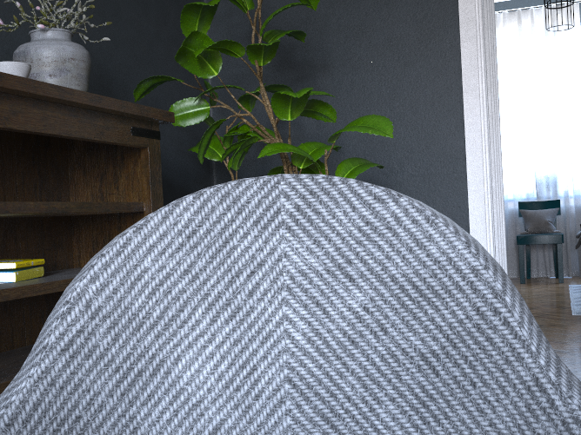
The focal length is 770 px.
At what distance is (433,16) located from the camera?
151 inches

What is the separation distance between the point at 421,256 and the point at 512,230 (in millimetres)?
7679

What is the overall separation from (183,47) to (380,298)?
7.01ft

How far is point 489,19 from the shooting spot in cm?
463

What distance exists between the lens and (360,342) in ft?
2.57

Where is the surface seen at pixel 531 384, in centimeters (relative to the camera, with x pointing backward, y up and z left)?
(-67, -14, -21)

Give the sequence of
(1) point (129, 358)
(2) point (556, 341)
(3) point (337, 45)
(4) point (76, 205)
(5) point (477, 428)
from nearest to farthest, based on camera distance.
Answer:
(5) point (477, 428), (1) point (129, 358), (4) point (76, 205), (3) point (337, 45), (2) point (556, 341)

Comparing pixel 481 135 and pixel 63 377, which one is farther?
pixel 481 135

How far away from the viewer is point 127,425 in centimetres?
75

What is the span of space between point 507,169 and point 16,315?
645 centimetres

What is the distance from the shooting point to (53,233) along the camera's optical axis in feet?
9.15

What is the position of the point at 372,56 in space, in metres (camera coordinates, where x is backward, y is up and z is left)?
(-3.93, 0.82, -0.42)

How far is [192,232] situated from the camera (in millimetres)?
808

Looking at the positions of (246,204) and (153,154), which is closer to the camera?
(246,204)

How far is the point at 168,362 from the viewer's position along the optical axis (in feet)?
2.55

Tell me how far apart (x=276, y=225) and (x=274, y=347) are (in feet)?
0.42

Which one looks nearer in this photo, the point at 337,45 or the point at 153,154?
the point at 153,154

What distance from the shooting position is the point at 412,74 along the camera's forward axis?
12.7 feet

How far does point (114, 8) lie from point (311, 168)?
1144mm

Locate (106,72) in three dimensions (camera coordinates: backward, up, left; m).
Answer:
(-3.27, 0.62, 0.78)

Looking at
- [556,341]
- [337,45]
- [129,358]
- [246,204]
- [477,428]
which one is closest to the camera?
[477,428]

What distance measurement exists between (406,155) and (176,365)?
3.21 m

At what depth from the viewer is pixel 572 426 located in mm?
633
